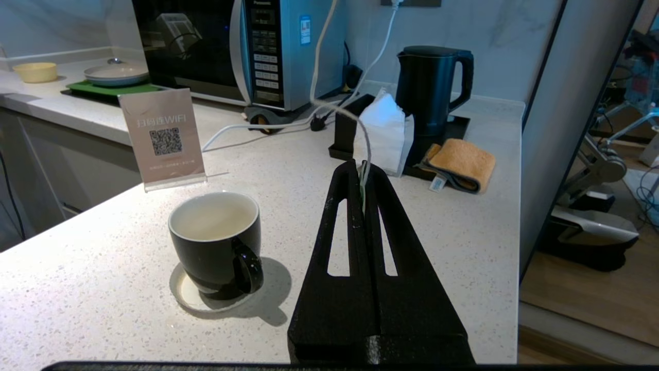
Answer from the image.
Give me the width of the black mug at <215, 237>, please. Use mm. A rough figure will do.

83 millimeters

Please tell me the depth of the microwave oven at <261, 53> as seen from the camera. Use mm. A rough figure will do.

762 millimeters

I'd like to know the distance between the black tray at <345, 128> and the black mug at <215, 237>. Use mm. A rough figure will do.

339 millimeters

